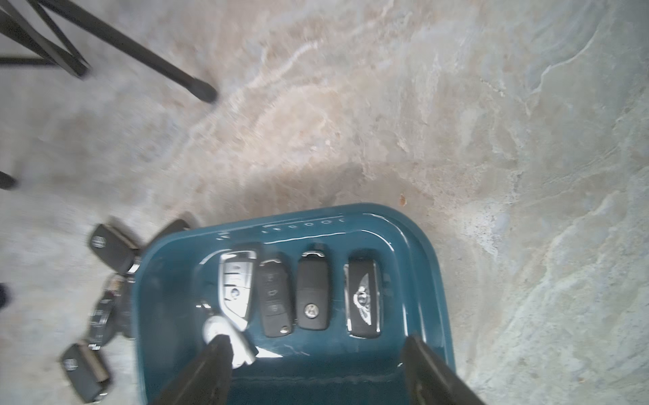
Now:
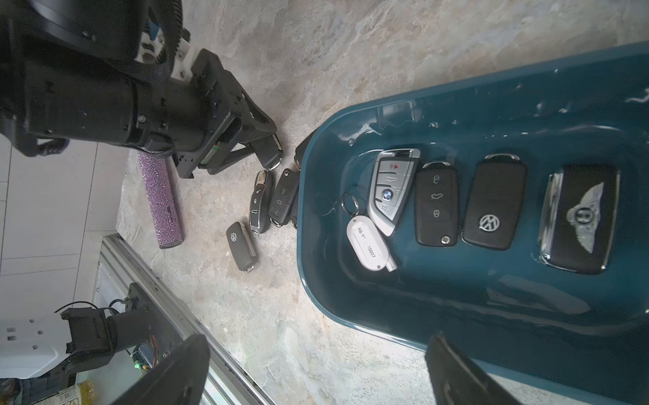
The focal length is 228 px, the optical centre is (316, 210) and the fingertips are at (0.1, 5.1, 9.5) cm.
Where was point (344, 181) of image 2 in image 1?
[195, 282]
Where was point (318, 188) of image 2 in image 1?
[166, 295]
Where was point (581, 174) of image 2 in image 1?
[357, 267]
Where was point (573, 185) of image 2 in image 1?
[353, 276]
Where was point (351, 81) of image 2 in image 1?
[191, 182]
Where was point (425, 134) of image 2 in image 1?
[259, 236]
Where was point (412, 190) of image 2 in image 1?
[255, 288]
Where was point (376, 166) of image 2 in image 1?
[221, 267]
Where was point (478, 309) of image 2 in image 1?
[319, 381]
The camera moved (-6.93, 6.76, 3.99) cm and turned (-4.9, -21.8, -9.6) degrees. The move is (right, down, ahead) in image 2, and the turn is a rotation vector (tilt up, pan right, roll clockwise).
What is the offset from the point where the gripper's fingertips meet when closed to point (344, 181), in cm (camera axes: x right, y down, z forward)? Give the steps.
Match in image 1: (195, 282)
Lens distortion: small, but non-square pixels can throw off triangulation
Estimated depth ≈ 25.2 cm
Right of the camera ≈ 3.1 cm
Down from the camera ≈ -3.0 cm
Offset = (right, down, depth) − fingertips = (3.1, -3.0, 25.2) − (0.1, 5.1, 9.5) = (3.0, -8.1, 15.7) cm
Between the fingers? no
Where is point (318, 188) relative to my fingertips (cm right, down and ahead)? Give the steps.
Match in image 1: (166, 295)
Lens distortion: small, but non-square pixels can throw off triangulation
Estimated depth ≈ 22.4 cm
Right of the camera ≈ 0.2 cm
Down from the camera ≈ -2.0 cm
Offset = (right, down, depth) − fingertips = (0.2, -2.0, 22.4) − (0.1, 5.1, 9.5) = (0.1, -7.1, 12.9) cm
Between the fingers? no
